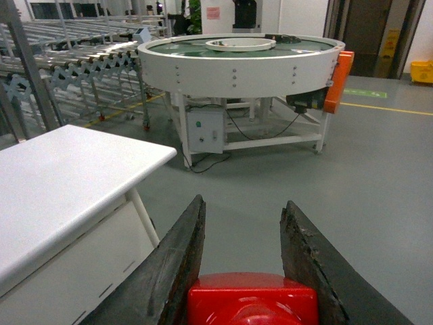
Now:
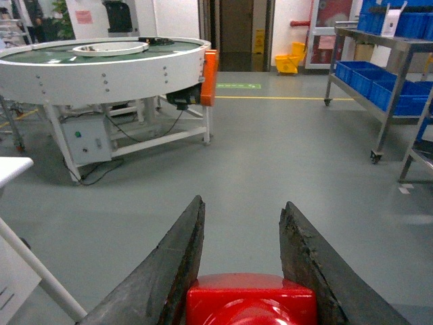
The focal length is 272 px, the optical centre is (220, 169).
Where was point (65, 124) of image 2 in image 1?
[189, 113]
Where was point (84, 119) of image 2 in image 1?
[207, 111]
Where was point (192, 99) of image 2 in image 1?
[314, 104]
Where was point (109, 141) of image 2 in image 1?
[223, 134]
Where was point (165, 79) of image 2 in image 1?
[292, 80]
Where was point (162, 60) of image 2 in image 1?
[293, 59]
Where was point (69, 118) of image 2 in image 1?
[193, 108]
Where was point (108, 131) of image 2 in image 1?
[224, 125]
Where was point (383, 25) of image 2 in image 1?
out of view
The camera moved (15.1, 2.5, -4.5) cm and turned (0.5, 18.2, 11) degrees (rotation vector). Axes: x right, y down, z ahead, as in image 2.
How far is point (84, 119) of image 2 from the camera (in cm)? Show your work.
Same point in image 1: (207, 111)
Lens distortion: small
Corrected for the turn = (207, 111) rotated by (-0.5, -18.2, -11) degrees = (105, 122)
Shift in x = 105 - 84 = 21 px
Pixels from centre = 105 - 220 = -115 px
Depth = (focal length * move right - pixels from centre * move ahead) / shift = (272 * 15.1 - (-115) * (-4.5)) / 21 = (4107.2 - 517.5) / 21 = 3589.7 / 21 = 170.9 cm
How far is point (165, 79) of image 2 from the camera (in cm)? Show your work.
Same point in image 1: (292, 80)
Lens distortion: small
Corrected for the turn = (292, 80) rotated by (-0.5, -18.2, -11) degrees = (187, 81)
Shift in x = 187 - 165 = 22 px
Pixels from centre = 187 - 220 = -33 px
Depth = (focal length * move right - pixels from centre * move ahead) / shift = (272 * 15.1 - (-33) * (-4.5)) / 22 = (4107.2 - 148.5) / 22 = 3958.7 / 22 = 179.9 cm
